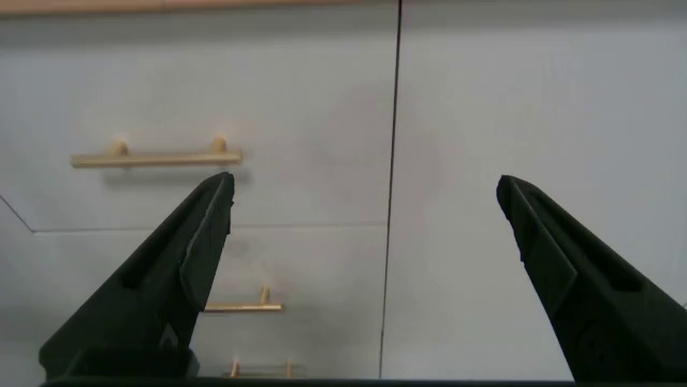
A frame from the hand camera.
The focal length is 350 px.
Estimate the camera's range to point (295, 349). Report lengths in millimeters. 600 millimeters
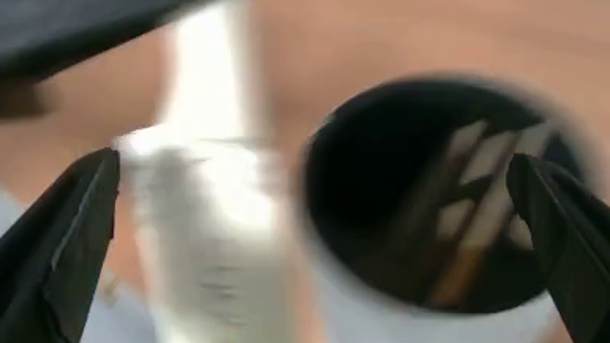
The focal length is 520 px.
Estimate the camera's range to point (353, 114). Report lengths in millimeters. 288 millimeters
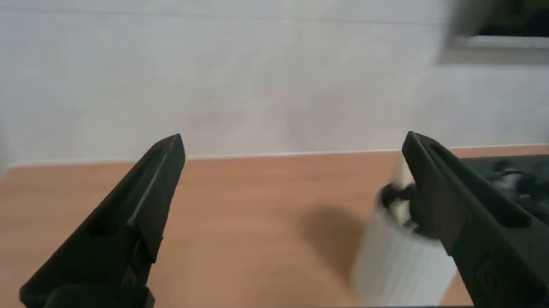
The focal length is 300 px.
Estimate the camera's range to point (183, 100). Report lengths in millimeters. 833 millimeters
